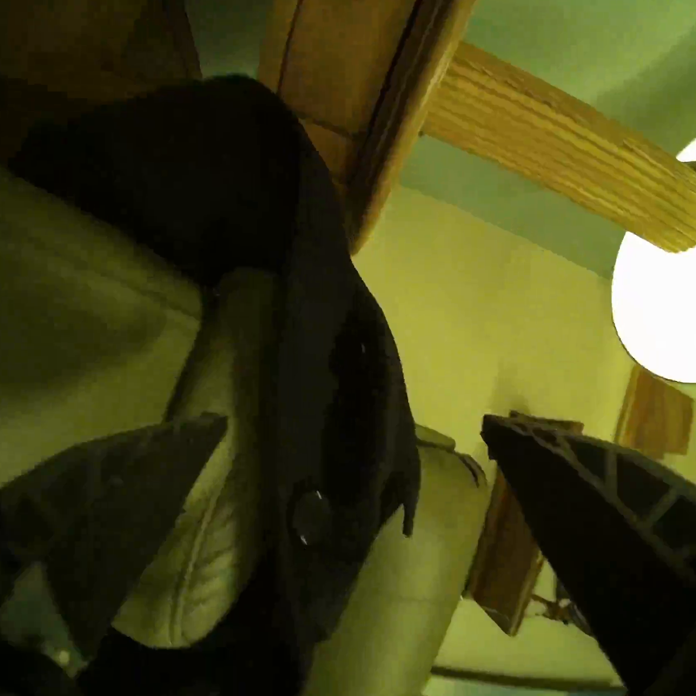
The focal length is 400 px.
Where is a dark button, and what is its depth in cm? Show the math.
Location: (312, 511)
Edges: (311, 489), (311, 545)
Apparent size = 545 - 489 = 56 px
Actual size ~ 2.5 cm
Distance from the camera = focal length * actual size / apparent size = 400 * 2.5 / 56 = 17.9 cm
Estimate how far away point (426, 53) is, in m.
0.249
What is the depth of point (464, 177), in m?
1.230
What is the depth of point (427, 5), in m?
0.244
